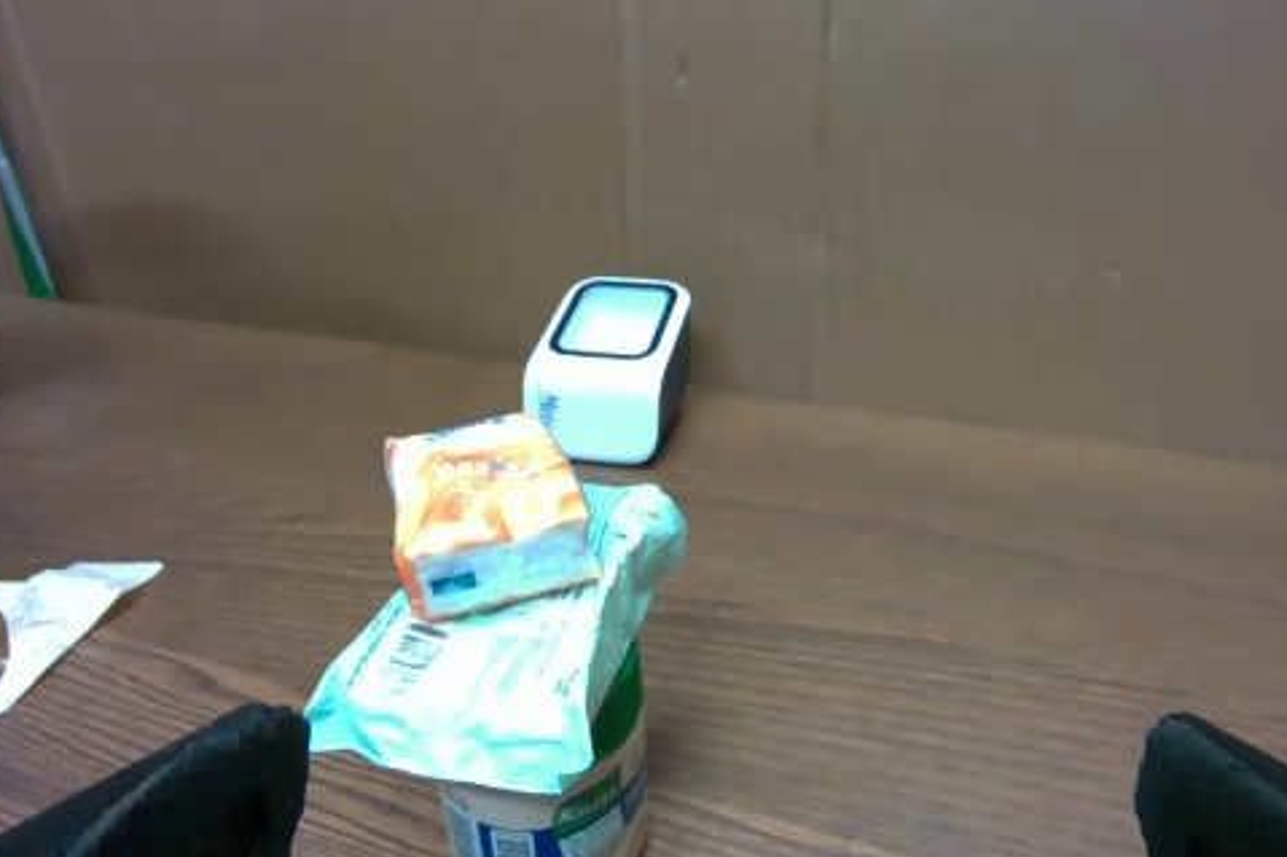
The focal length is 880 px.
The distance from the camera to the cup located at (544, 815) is 25cm.
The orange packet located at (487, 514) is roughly 5cm across.
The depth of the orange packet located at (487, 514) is 25cm.
